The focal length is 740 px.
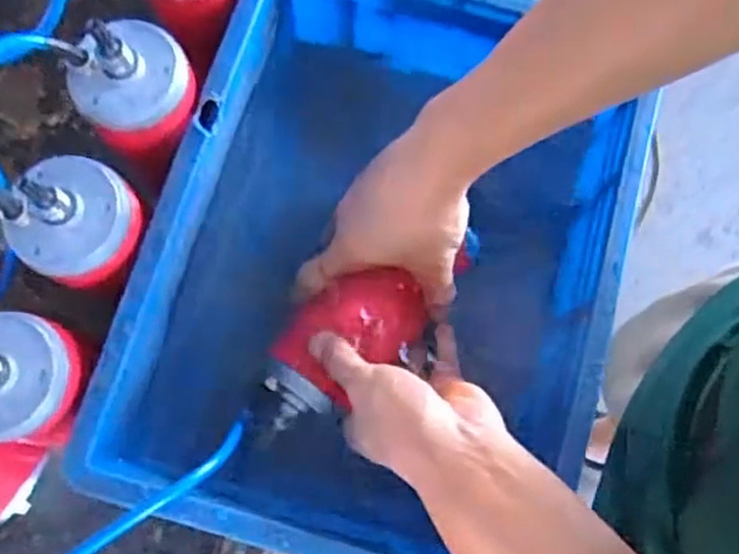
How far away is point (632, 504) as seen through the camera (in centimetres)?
45.7

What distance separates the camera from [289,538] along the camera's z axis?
432 millimetres

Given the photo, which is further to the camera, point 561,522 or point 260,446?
point 260,446

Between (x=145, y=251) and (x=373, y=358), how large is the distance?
16.3cm

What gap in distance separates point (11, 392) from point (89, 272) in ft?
0.272

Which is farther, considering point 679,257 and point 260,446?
point 679,257

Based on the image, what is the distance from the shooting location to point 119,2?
66.4cm

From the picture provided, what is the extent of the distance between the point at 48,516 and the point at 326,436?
0.237 m

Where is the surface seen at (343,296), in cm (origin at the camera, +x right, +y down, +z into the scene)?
(-1.8, 1.4, 51.8)

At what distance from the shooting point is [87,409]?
442 millimetres

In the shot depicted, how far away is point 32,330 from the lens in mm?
437

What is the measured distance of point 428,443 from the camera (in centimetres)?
41.7

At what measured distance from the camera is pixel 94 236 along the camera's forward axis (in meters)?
0.450

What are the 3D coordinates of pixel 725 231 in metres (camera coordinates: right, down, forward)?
(0.683, -0.088, 1.401)

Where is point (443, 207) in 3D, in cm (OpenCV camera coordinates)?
(4.6, -4.3, 45.7)

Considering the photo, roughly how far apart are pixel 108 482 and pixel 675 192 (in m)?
1.281

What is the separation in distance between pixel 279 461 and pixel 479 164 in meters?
0.232

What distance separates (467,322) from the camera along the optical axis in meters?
0.532

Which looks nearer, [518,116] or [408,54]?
[518,116]

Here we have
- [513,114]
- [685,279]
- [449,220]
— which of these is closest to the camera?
[513,114]

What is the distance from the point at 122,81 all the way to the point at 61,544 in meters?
0.346

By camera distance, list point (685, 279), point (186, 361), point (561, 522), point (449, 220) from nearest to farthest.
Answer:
point (561, 522), point (449, 220), point (186, 361), point (685, 279)

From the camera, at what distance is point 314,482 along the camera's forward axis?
0.484 m
